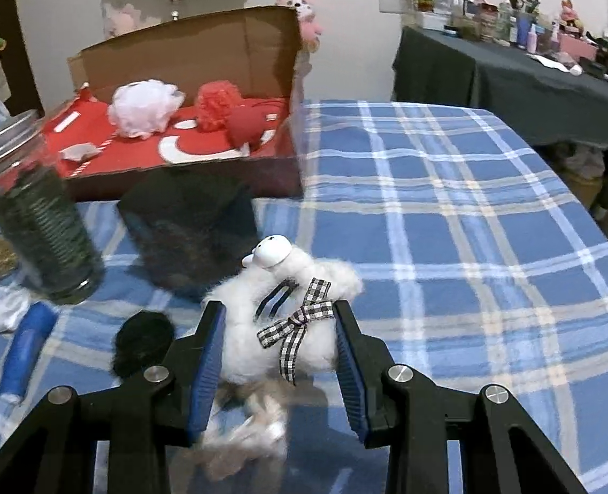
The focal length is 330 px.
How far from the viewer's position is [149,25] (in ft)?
3.479

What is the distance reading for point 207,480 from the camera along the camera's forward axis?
113mm

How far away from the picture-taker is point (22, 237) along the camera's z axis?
143 mm

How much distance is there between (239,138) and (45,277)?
0.225m

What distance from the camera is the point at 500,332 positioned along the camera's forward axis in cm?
15.6

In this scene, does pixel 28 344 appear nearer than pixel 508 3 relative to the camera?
Yes

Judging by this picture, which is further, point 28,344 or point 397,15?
point 397,15

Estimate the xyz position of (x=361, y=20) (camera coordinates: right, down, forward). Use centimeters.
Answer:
(24.9, -88.5, 106.6)

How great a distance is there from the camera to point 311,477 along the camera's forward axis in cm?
11.5

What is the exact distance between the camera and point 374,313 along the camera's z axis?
0.177 meters

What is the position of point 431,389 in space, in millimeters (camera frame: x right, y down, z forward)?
(31, 35, 71)

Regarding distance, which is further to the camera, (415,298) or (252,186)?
(252,186)

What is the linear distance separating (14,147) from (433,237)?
268 mm

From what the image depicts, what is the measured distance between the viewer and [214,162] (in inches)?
9.01

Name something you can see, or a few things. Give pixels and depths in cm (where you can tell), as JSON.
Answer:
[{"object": "tall dark jar", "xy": [38, 217], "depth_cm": 14.5}, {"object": "black pom-pom", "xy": [143, 342], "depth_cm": 13.7}, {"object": "blue tube", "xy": [30, 348], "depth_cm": 14.6}, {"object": "checkered bow", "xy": [300, 315], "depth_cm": 10.8}, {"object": "dark patterned box", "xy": [193, 233], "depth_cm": 14.5}, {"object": "beige rope toy", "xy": [249, 425]}]

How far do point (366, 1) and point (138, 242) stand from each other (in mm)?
1312

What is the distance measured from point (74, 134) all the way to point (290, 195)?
35.3 cm

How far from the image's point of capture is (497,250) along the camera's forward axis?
208 millimetres
